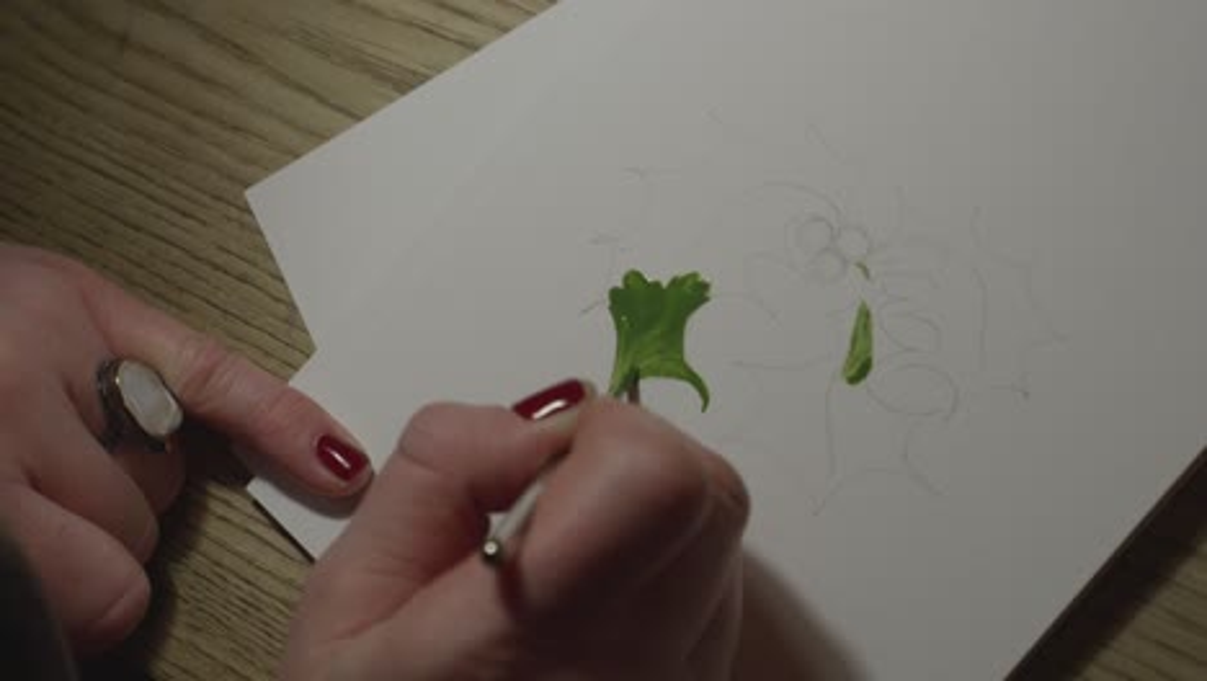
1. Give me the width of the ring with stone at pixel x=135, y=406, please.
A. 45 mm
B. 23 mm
B.
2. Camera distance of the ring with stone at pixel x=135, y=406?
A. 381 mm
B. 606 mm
A.
